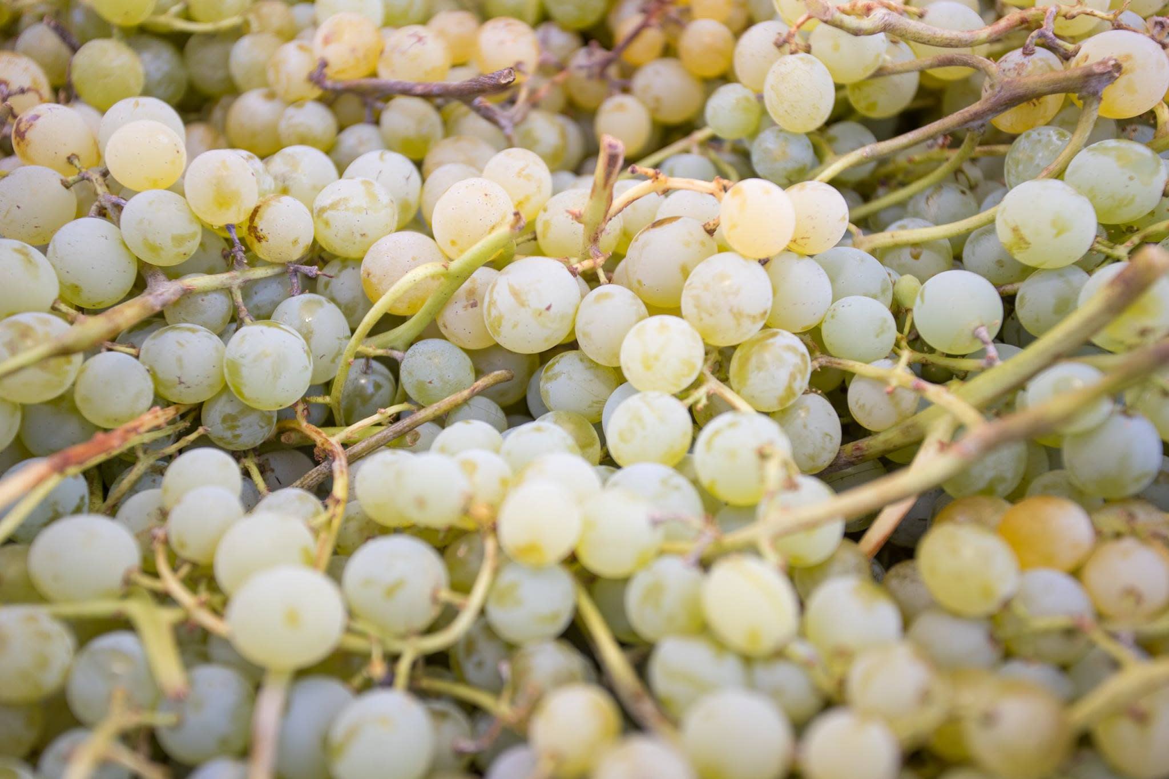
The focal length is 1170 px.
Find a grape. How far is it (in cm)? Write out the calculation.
Location: (285, 617)
Endpoints: (228, 625), (344, 609)
Size in the image = √((344 - 228)² + (625 - 609)²) = 117 px
True size ≈ 1.4 cm
Depth = focal length × true size / size in the image = 1170 × 1.4 / 117 = 14.0 cm
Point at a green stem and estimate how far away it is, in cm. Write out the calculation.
Location: (920, 181)
Endpoints: (853, 221), (981, 137)
Size in the image = √((981 - 853)² + (221 - 137)²) = 153 px
True size ≈ 2.7 cm
Depth = focal length × true size / size in the image = 1170 × 2.7 / 153 = 20.6 cm
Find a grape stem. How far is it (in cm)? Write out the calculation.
Location: (983, 110)
Endpoints: (810, 175), (1119, 63)
Size in the image = √((1119 - 810)² + (175 - 63)²) = 329 px
True size ≈ 5.2 cm
Depth = focal length × true size / size in the image = 1170 × 5.2 / 329 = 18.5 cm
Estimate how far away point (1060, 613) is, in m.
0.143
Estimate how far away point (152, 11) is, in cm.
21.5
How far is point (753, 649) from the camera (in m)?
0.138
